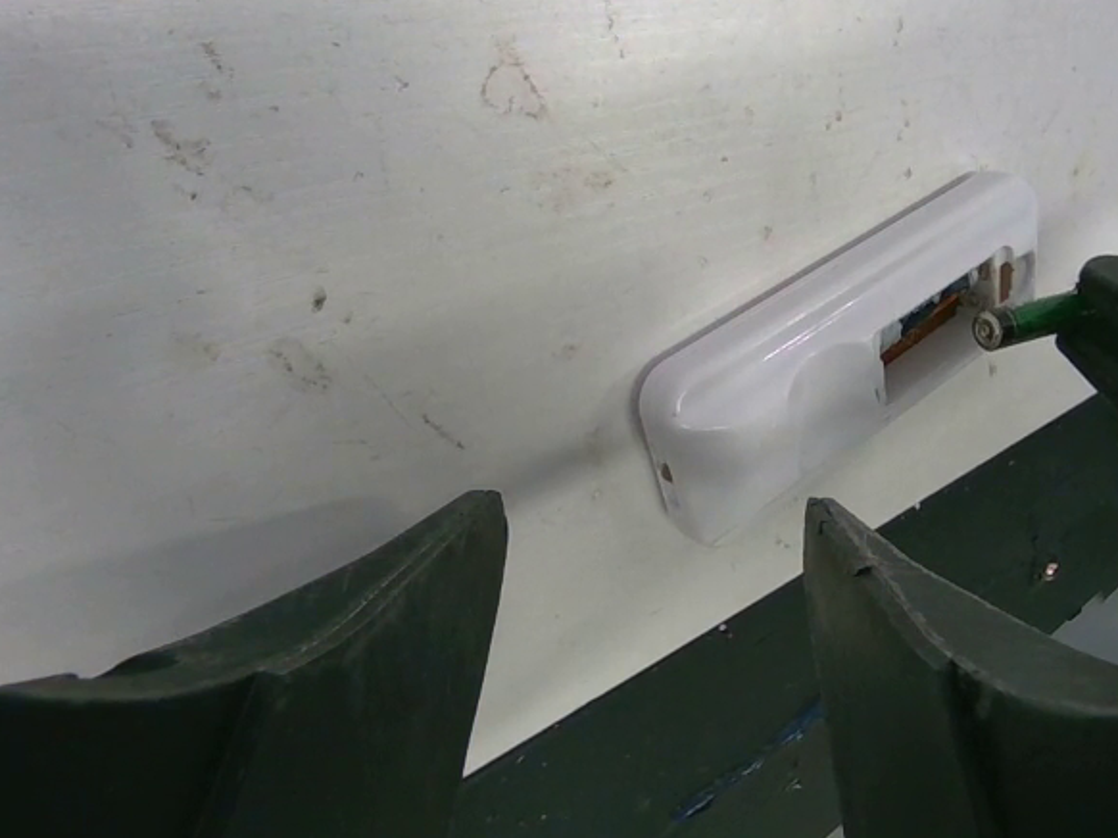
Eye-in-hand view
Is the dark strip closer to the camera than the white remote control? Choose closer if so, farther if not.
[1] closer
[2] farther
2
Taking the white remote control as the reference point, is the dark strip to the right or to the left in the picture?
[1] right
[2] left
1
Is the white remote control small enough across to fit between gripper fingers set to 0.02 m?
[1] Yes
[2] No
2
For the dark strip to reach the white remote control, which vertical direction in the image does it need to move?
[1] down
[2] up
2
